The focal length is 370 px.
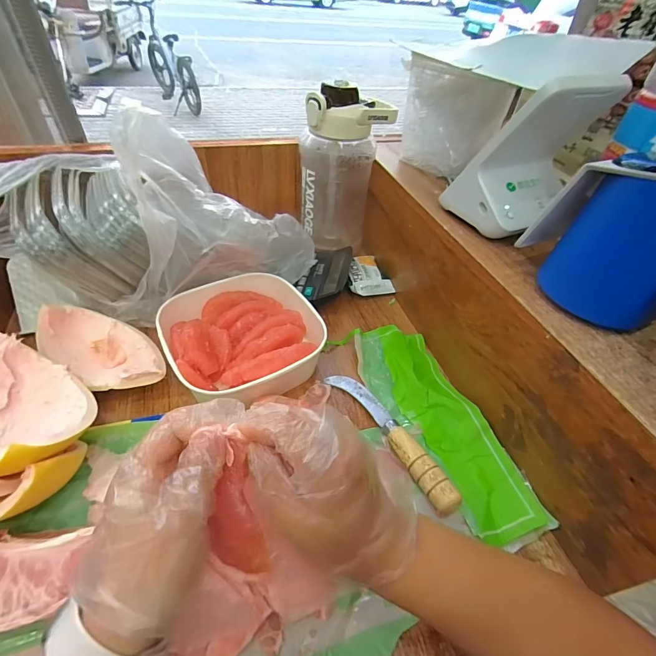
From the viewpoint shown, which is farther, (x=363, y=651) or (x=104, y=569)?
(x=363, y=651)

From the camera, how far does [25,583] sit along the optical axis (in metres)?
0.239

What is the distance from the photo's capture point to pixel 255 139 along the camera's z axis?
55.2 cm

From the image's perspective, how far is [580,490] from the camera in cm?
28.9

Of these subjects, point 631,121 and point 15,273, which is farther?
point 15,273

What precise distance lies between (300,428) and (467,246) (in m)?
0.270

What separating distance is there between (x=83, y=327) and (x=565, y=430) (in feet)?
1.610

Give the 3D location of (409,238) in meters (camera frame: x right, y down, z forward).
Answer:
(0.106, -0.117, 0.478)

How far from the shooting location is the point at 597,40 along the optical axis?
0.451 metres

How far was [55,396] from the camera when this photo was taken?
0.337 metres

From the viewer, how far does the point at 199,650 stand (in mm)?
249

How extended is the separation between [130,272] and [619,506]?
501mm

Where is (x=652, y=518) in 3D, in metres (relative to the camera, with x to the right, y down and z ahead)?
(0.211, 0.124, 0.239)

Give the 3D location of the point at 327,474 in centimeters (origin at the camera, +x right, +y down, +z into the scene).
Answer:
(0.0, 7.8, 19.5)

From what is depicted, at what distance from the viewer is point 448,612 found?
0.222 m

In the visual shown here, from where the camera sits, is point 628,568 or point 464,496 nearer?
point 628,568

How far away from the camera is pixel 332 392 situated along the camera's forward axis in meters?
0.415

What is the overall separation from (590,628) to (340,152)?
0.513m

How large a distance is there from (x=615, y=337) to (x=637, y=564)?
16.2 cm

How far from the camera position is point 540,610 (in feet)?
0.714

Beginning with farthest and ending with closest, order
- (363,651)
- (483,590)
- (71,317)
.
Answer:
(71,317)
(363,651)
(483,590)

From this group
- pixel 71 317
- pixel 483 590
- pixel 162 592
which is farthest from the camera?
pixel 71 317

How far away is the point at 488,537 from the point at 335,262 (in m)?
0.385
